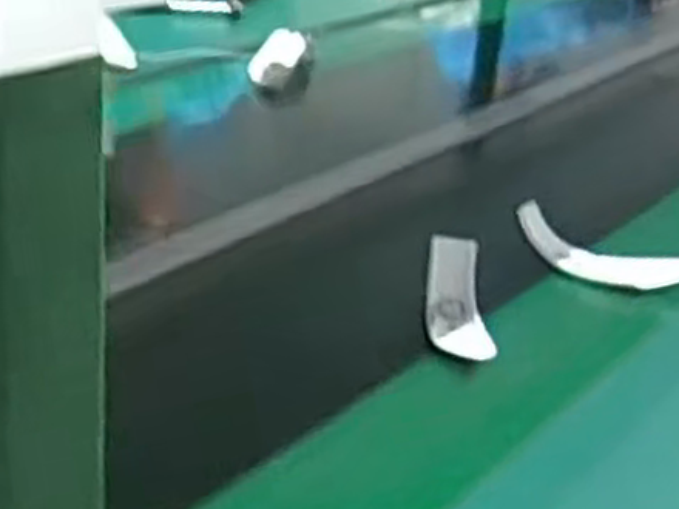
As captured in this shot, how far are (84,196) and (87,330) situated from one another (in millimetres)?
51

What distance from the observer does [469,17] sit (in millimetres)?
2559

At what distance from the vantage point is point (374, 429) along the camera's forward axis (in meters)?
0.964

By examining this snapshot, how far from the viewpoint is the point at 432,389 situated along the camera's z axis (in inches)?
40.35

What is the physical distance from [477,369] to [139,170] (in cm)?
164.2

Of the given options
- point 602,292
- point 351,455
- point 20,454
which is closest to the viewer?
point 20,454

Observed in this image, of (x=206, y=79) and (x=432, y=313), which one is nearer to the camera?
(x=432, y=313)

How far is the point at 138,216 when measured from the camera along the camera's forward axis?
2613 millimetres

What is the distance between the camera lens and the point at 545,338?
1.131 m

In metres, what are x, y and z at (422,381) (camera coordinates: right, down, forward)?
(0.071, 0.110, 1.026)

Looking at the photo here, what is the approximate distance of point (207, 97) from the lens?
270.0 cm

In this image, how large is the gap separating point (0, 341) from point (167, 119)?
88.87 inches

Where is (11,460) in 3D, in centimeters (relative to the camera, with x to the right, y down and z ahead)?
(-11.0, 6.9, 39.6)

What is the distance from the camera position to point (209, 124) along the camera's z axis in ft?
8.390

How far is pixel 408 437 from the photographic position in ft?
3.199

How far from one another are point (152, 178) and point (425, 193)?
1.974ft

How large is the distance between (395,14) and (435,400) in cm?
155.8

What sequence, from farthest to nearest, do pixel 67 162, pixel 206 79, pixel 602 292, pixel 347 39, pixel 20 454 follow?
pixel 206 79 > pixel 347 39 > pixel 602 292 > pixel 20 454 > pixel 67 162

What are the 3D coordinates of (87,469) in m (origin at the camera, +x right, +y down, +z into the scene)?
(-0.087, 0.075, 0.408)

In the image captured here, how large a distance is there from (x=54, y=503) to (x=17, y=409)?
0.137 ft

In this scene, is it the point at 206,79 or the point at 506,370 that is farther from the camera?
the point at 206,79

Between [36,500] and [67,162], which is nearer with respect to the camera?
[67,162]

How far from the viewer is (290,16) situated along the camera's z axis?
2340 millimetres
